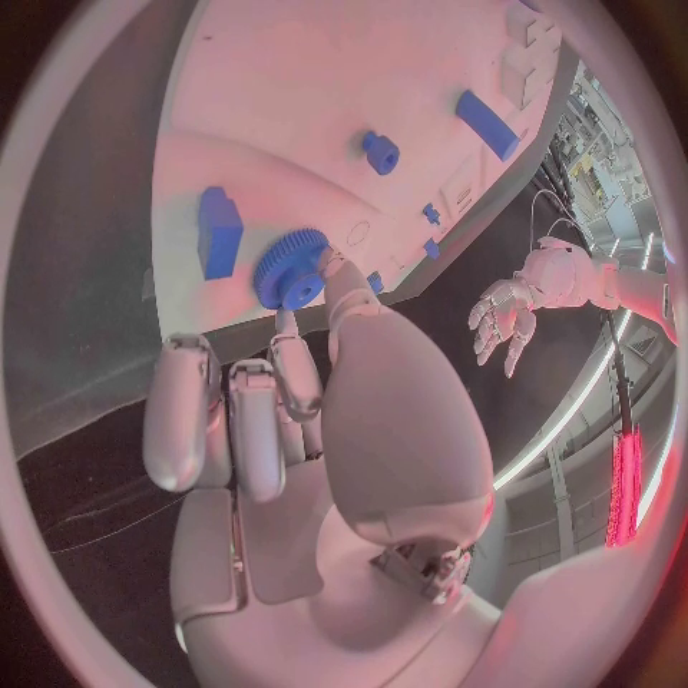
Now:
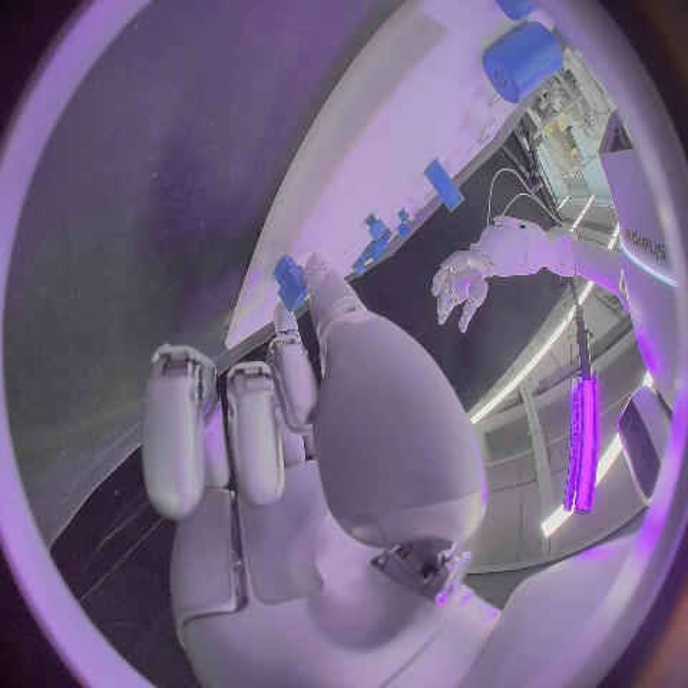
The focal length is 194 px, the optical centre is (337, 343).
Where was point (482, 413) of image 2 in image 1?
[506, 478]
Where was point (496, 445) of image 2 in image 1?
[518, 513]
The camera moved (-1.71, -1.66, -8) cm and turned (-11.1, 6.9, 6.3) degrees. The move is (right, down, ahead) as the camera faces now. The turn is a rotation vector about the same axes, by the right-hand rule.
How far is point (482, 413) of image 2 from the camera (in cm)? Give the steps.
In image 1: (506, 478)
Lens distortion: too large to triangulate
Depth ≈ 209.9 cm
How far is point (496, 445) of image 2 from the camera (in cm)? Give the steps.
In image 1: (518, 513)
Lens distortion: too large to triangulate
Depth ≈ 208.2 cm
